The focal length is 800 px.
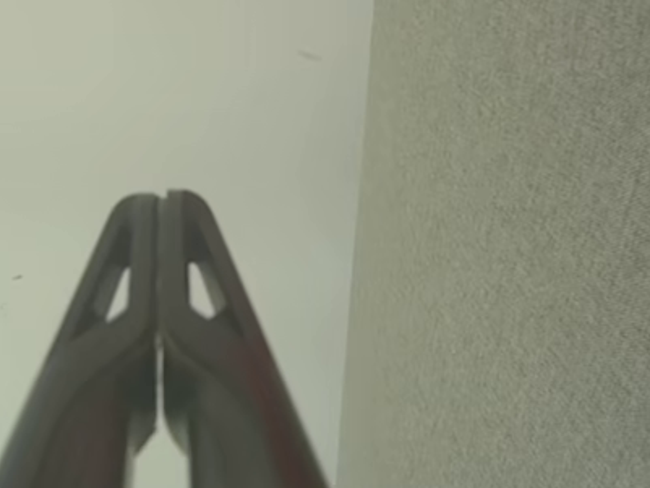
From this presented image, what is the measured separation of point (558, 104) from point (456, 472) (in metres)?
0.18

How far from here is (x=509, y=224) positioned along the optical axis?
313 millimetres

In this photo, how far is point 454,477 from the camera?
1.232 ft

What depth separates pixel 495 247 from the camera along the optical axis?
0.33 m

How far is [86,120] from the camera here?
0.57m

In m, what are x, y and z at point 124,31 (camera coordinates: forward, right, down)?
(0.545, -0.143, -0.153)

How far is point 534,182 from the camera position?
0.29 metres

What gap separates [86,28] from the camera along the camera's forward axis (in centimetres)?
53.9

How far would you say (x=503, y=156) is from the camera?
1.039 ft

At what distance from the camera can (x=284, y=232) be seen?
25.20 inches

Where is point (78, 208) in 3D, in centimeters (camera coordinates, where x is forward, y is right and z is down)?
(59.8, -19.2, -2.9)

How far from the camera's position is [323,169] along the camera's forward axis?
2.034 ft

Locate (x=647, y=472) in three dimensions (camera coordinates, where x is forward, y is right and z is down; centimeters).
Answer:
(23.4, 8.6, 6.1)
